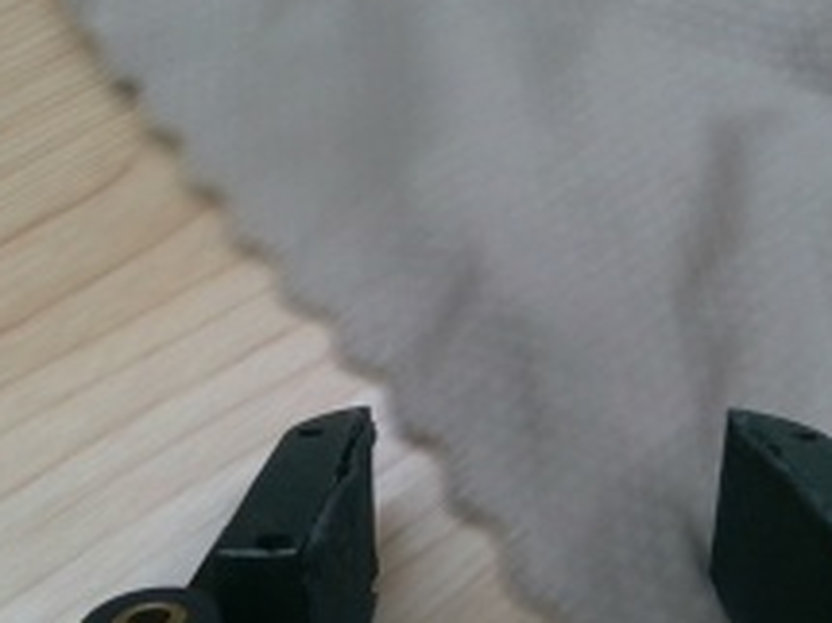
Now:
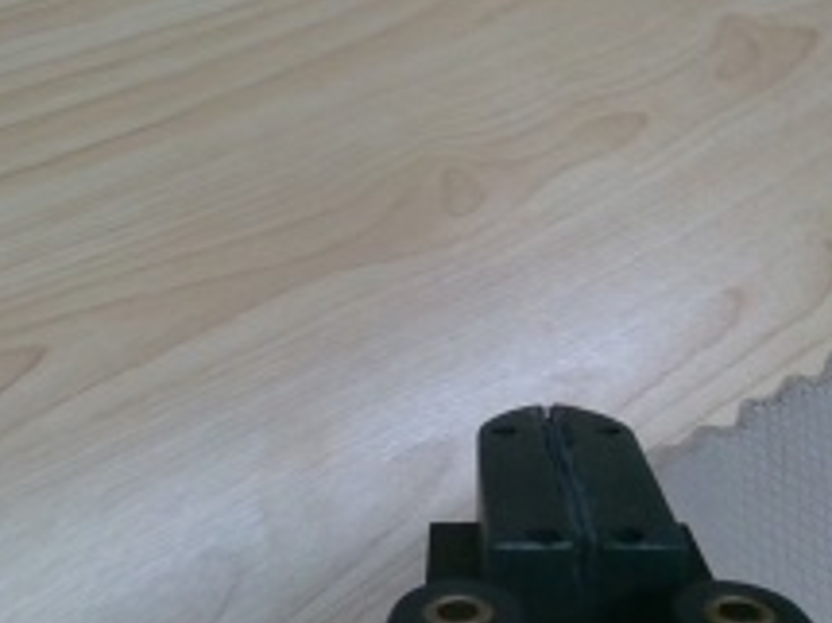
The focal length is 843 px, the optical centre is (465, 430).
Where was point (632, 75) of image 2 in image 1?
out of view
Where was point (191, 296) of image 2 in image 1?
out of view
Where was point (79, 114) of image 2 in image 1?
out of view
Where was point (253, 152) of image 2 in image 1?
out of view
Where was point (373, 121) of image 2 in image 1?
out of view
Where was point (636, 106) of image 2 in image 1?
out of view
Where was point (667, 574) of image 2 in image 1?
on the gripper
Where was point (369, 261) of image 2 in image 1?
out of view
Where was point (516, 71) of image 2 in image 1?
out of view
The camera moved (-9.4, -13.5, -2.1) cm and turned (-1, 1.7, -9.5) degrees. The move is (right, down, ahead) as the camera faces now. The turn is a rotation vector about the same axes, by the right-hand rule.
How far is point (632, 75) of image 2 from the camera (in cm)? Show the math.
Match in image 1: out of view, so can't triangulate
Depth by eye ≈ 23.5 cm
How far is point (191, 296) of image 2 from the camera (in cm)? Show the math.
Match in image 1: out of view, so can't triangulate
Depth by eye ≈ 19.3 cm
